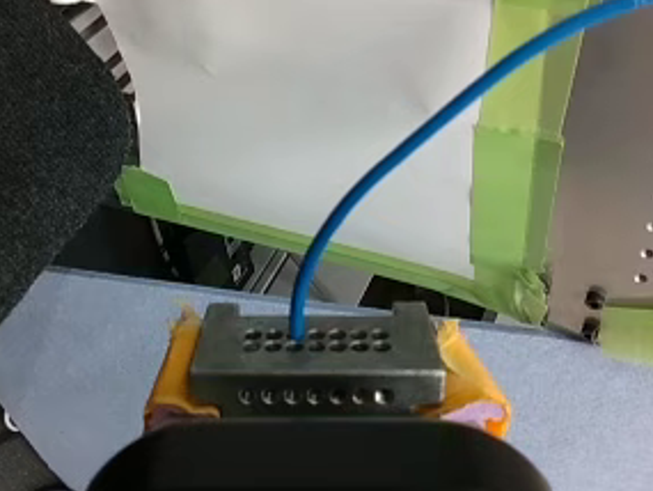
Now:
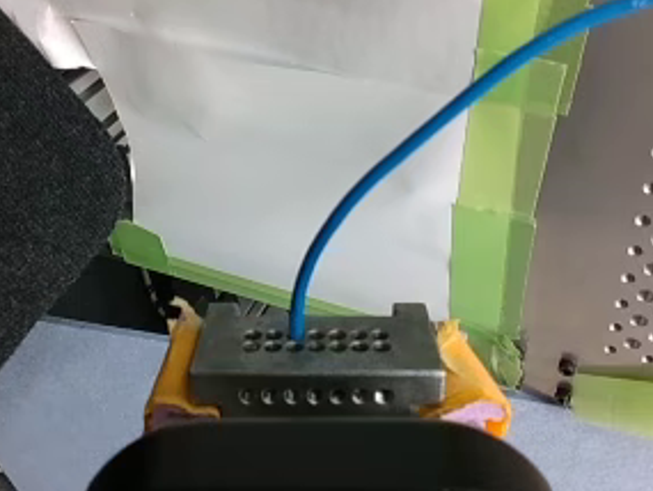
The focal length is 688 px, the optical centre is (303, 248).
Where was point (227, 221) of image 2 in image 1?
[237, 161]
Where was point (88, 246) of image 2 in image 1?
[94, 191]
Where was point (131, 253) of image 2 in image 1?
[140, 202]
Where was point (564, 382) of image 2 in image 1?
[591, 317]
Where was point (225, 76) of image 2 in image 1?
[231, 0]
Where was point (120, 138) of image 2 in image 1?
[125, 83]
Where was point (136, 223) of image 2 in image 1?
[143, 169]
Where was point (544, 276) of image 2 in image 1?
[571, 201]
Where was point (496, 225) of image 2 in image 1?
[520, 148]
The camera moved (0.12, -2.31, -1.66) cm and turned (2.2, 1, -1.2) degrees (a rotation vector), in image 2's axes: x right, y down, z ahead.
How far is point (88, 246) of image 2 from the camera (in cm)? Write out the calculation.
Match in image 1: (94, 191)
Lens distortion: small
With the camera's turn undone = (94, 191) rotated by (-2.2, -1, 1.2) degrees = (82, 213)
Parallax in y = 213 - 246 = -33 px
Pixels from centre = 213 - 248 = -35 px
Depth = (focal length * move down - pixels from centre * move ahead) / parallax = (688 * (-2.31) - (-35) * (-1.66)) / (-33) = (-1589.28 - 58.1) / (-33) = -1647.38 / (-33) = 49.9 cm
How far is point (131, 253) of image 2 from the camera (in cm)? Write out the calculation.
Match in image 1: (140, 202)
Lens distortion: small
With the camera's turn undone = (140, 202) rotated by (-2.2, -1, 1.2) degrees = (128, 225)
Parallax in y = 225 - 253 = -28 px
Pixels from centre = 225 - 248 = -23 px
Depth = (focal length * move down - pixels from centre * move ahead) / parallax = (688 * (-2.31) - (-23) * (-1.66)) / (-28) = (-1589.28 - 38.18) / (-28) = -1627.46 / (-28) = 58.1 cm
